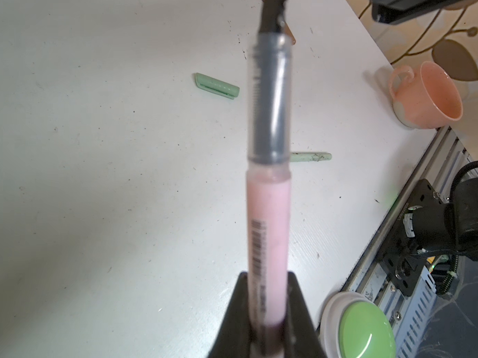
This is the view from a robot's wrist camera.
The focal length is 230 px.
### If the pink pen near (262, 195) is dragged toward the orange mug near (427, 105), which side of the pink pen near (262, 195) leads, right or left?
right

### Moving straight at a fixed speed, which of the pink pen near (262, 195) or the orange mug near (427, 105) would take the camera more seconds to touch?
the orange mug

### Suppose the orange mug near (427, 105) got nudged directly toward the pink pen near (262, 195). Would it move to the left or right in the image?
left

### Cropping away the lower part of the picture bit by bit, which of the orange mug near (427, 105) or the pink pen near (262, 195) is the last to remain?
the orange mug

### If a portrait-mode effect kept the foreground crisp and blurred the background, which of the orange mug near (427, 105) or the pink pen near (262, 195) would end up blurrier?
the orange mug

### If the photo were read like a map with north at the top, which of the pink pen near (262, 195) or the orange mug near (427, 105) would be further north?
the orange mug

